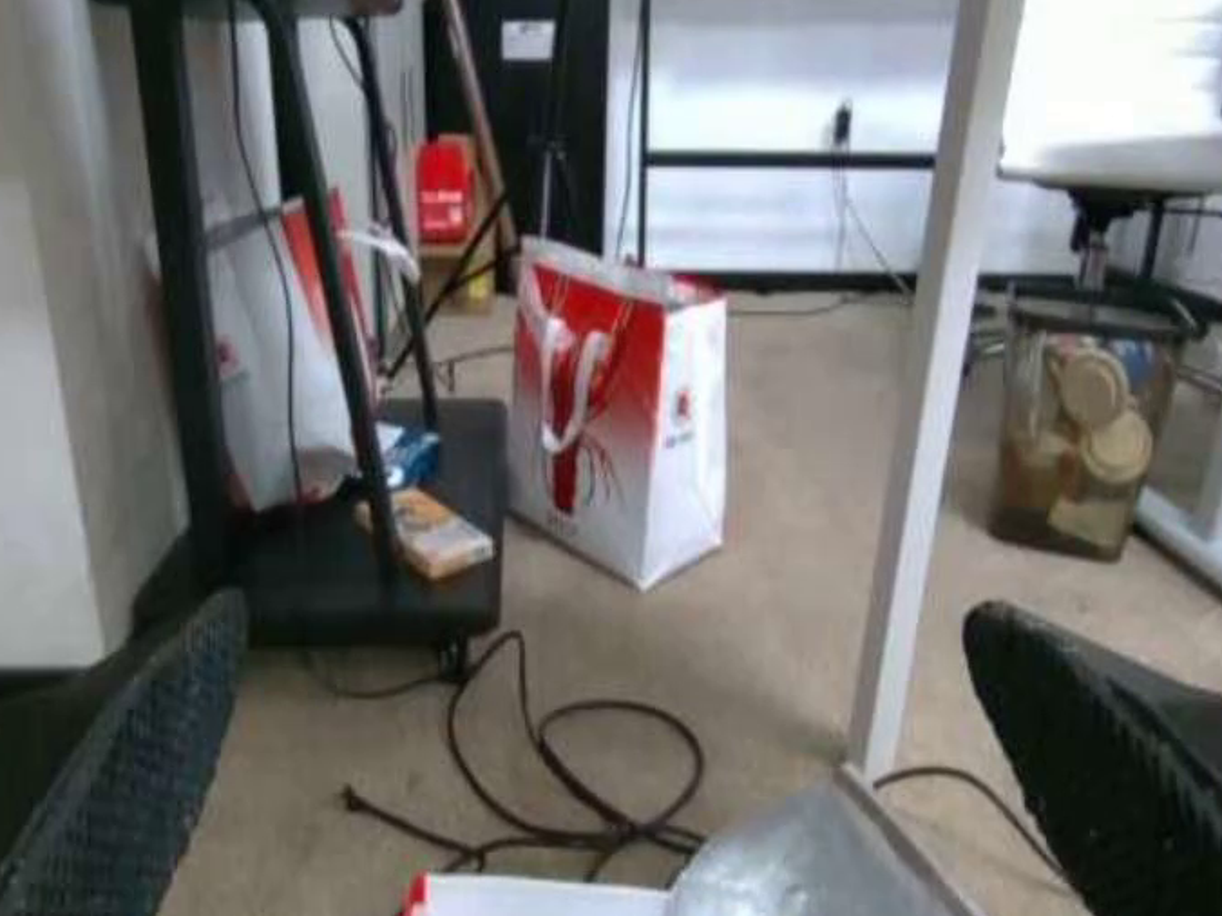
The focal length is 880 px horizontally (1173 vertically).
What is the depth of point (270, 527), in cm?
115.2
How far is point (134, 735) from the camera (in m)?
0.090
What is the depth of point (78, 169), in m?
0.875
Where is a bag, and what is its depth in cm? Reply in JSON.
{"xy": [618, 346], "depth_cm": 117.3}
